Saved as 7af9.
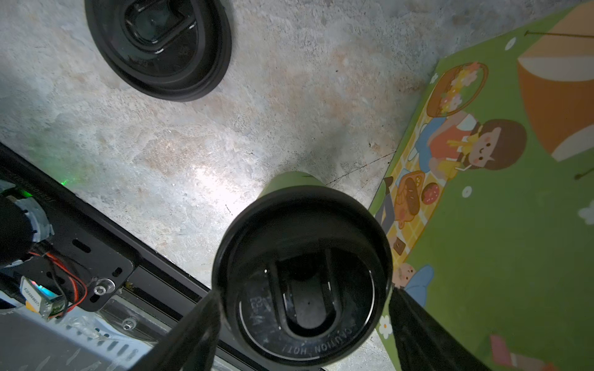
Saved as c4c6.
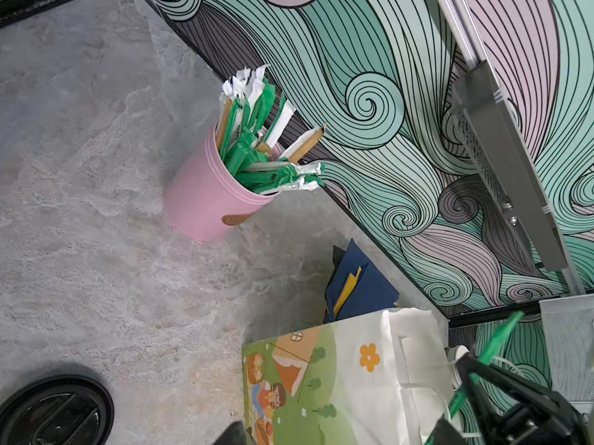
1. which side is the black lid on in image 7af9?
left
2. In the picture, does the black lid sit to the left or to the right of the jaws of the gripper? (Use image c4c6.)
left
